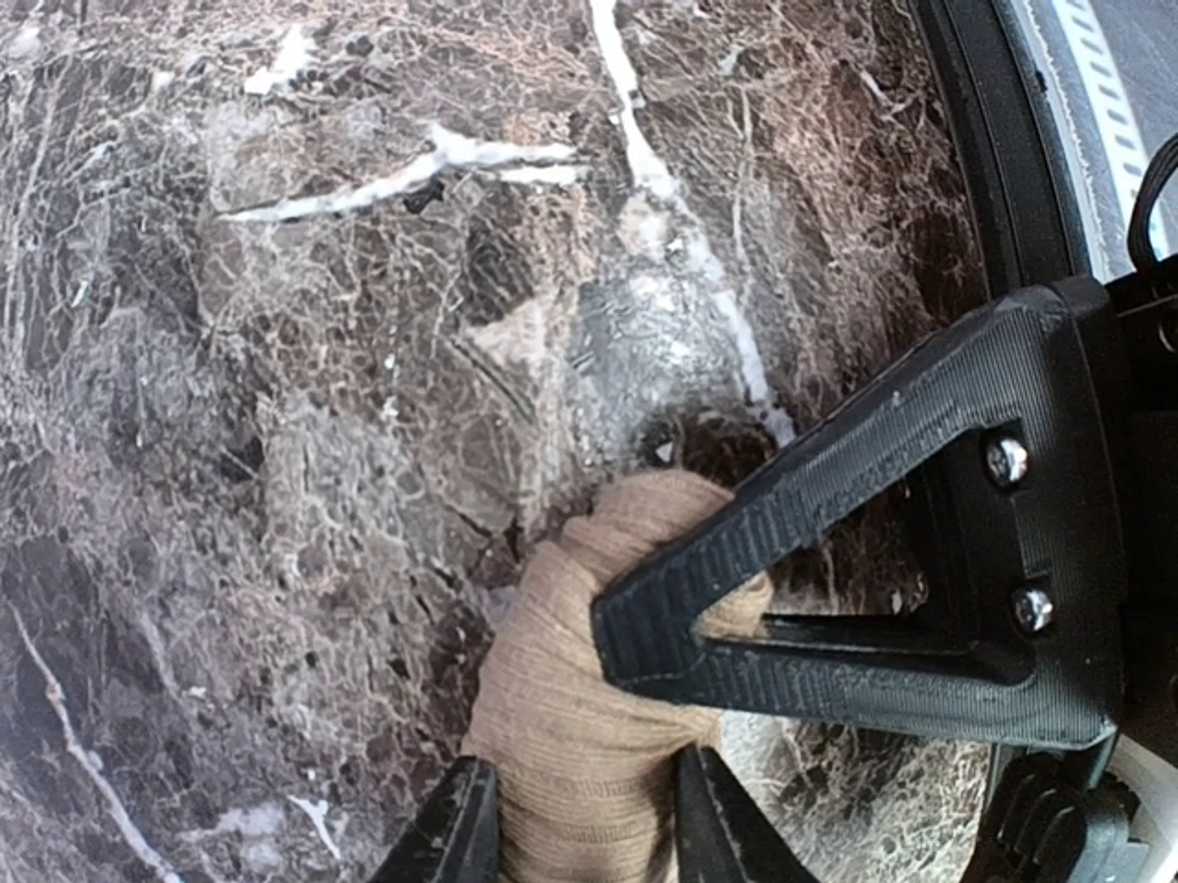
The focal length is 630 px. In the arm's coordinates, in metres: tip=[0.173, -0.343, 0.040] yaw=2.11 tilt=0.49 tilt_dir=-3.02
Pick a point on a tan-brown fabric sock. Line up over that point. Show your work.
Tan-brown fabric sock: pixel (582, 749)
Going straight down, the gripper lands at: (588, 778)
Gap right in the picture ≈ -0.001 m
Gap up in the picture ≈ 0.005 m
Picture right, in the arm's axes = (cos(yaw), sin(yaw)) = (cos(2.11), sin(2.11)) = (-0.513, 0.858)
Picture up, in the arm's axes = (-sin(yaw), cos(yaw)) = (-0.858, -0.513)
Move = gap right · picture right + gap up · picture up = -0.001 · (-0.513, 0.858) + 0.005 · (-0.858, -0.513) = (-0.004, -0.003) m
New position = tip + move = (0.173, -0.343) + (-0.004, -0.003) = (0.169, -0.346) m
Distance to move = √((-0.004)² + (-0.003)²) = 0.005 m
Lined up before the move (within 0.02 m)? 0.005 < 0.02, so yes
